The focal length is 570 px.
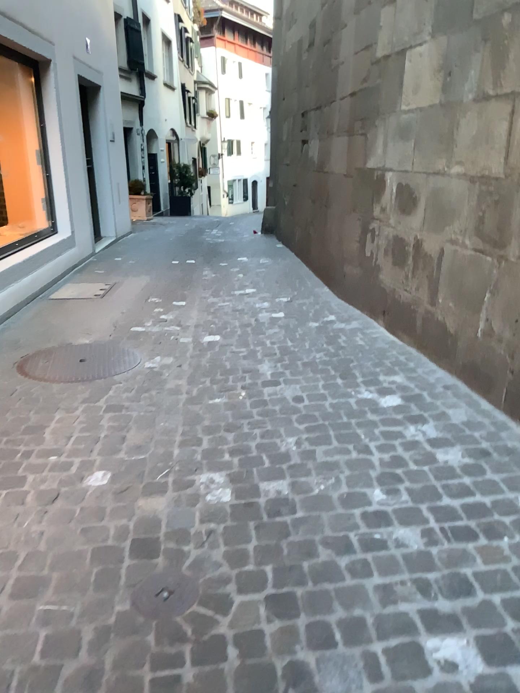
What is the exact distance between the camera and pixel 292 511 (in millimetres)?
1967

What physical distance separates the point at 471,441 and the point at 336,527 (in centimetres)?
81

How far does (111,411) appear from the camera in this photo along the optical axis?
281 cm

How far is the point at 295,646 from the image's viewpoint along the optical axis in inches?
56.3

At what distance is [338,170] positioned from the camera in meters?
4.78

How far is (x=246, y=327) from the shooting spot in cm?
405

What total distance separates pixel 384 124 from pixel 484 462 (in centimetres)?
246

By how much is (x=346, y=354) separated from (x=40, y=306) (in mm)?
2650

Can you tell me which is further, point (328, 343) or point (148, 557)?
point (328, 343)

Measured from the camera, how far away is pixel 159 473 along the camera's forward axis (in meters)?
2.25

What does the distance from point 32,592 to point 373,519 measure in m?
1.07

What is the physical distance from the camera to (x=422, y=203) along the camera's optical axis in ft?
10.9

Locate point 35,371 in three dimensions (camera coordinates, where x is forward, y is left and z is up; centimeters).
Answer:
(332, 129, -19)

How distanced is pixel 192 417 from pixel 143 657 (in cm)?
138

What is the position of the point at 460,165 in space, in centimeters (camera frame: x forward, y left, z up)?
(289, -101, 87)

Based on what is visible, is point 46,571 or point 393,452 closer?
point 46,571

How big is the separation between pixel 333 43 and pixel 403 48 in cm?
173

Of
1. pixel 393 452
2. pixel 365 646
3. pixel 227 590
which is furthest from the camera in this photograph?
pixel 393 452

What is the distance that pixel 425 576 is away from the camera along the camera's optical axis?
1647mm

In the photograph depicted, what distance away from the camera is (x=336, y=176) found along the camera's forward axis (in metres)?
4.86

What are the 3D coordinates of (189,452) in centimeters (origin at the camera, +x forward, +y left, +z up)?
(241, 29, -48)

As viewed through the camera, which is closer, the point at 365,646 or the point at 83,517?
the point at 365,646

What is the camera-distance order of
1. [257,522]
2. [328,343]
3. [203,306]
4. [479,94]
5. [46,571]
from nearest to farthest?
1. [46,571]
2. [257,522]
3. [479,94]
4. [328,343]
5. [203,306]
